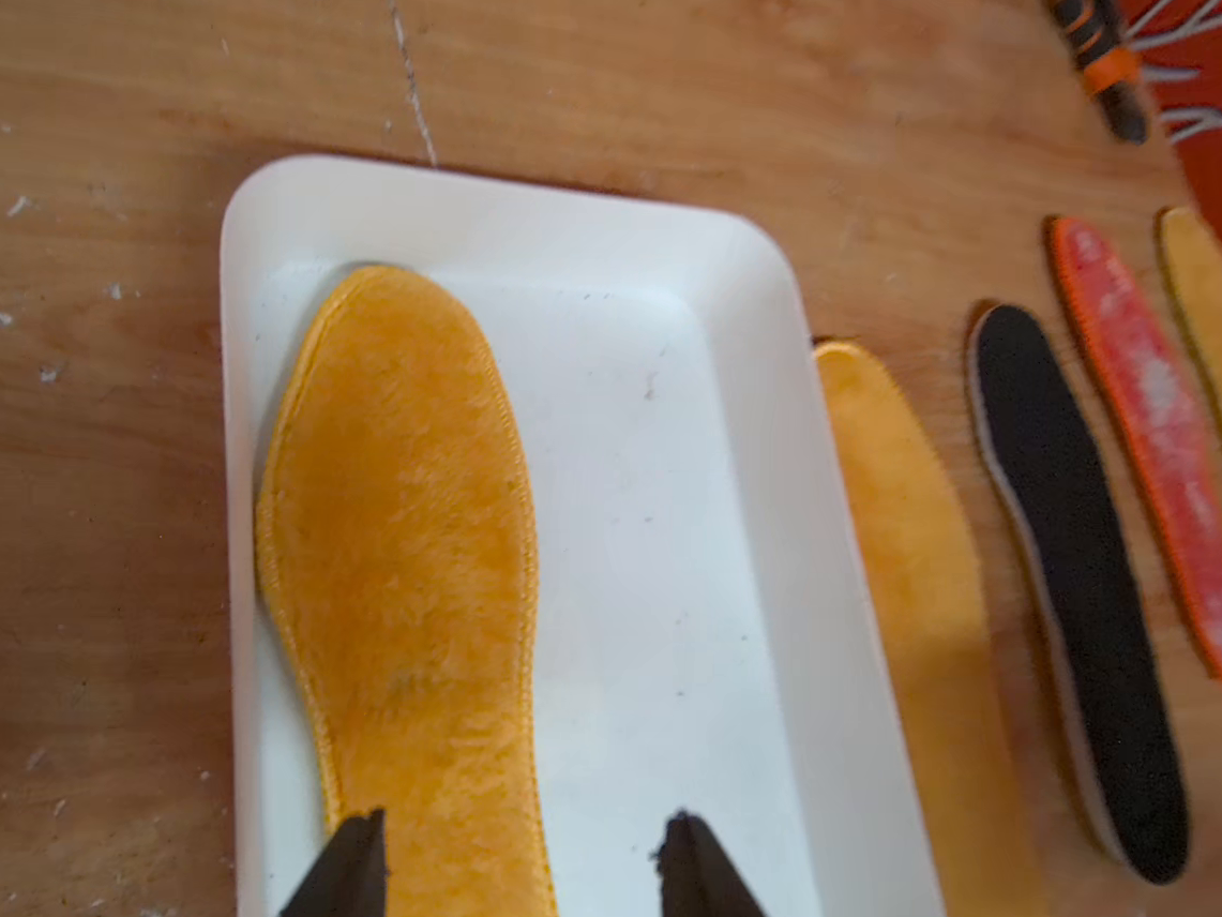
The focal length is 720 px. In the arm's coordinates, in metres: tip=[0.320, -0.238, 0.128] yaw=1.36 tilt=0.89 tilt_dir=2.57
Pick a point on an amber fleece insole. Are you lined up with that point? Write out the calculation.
Amber fleece insole: at (397, 530)
Going straight down, the gripper lands at: (353, 788)
Gap right in the picture ≈ 0.007 m
Gap up in the picture ≈ 0.062 m
Picture right, in the arm's axes = (cos(yaw), sin(yaw)) = (cos(1.36), sin(1.36)) = (0.209, 0.978)
Picture up, in the arm's axes = (-sin(yaw), cos(yaw)) = (-0.978, 0.209)
Move = gap right × picture right + gap up × picture up = 0.007 × (0.209, 0.978) + 0.062 × (-0.978, 0.209) = (-0.059, 0.020) m
Target = tip + move = (0.320, -0.238) + (-0.059, 0.020) = (0.261, -0.218) m
Length of the move = √((-0.059)² + 0.020²) = 0.062 m
Lined up (within 0.02 m)? 0.062 ≥ 0.02, so no
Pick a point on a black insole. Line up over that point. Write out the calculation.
Black insole: at (1040, 450)
Going straight down, the gripper lands at: (353, 788)
Gap right in the picture ≈ 0.317 m
Gap up in the picture ≈ 0.127 m
Picture right, in the arm's axes = (cos(yaw), sin(yaw)) = (cos(1.36), sin(1.36)) = (0.209, 0.978)
Picture up, in the arm's axes = (-sin(yaw), cos(yaw)) = (-0.978, 0.209)
Move = gap right × picture right + gap up × picture up = 0.317 × (0.209, 0.978) + 0.127 × (-0.978, 0.209) = (-0.058, 0.337) m
Target = tip + move = (0.320, -0.238) + (-0.058, 0.337) = (0.262, 0.099) m
Length of the move = √((-0.058)² + 0.337²) = 0.342 m
Lined up already (within 0.02 m)? 0.342 ≥ 0.02, so no
